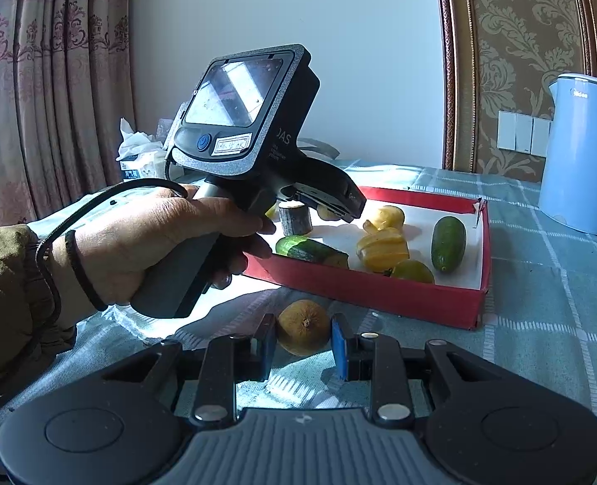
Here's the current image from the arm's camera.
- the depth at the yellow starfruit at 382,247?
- About 0.266 m
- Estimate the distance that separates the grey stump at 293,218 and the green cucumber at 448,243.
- About 0.156 m
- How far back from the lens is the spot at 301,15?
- About 0.726 m
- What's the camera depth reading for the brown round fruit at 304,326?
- About 0.125 m
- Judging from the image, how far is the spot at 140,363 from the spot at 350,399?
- About 0.122 m
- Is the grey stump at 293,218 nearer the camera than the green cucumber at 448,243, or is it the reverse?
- The green cucumber
